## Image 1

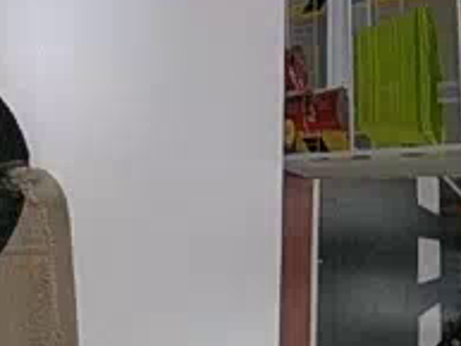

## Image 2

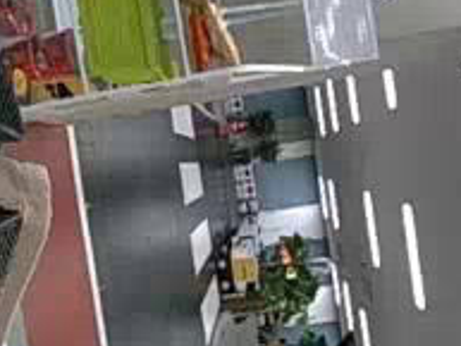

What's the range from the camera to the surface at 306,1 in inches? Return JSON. {"value_in": 60.3}
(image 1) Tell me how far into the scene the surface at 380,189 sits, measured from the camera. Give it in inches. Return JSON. {"value_in": 183.0}
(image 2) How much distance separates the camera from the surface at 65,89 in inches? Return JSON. {"value_in": 80.6}
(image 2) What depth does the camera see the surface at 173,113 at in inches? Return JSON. {"value_in": 265.8}
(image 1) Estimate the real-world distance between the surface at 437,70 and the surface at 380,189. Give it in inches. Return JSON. {"value_in": 127.1}
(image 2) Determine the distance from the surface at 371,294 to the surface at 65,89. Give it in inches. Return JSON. {"value_in": 303.7}
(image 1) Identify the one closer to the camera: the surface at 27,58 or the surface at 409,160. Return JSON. {"value": "surface at 27,58"}
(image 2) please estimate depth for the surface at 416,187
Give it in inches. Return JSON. {"value_in": 227.2}
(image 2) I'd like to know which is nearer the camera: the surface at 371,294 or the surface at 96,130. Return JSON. {"value": "surface at 96,130"}
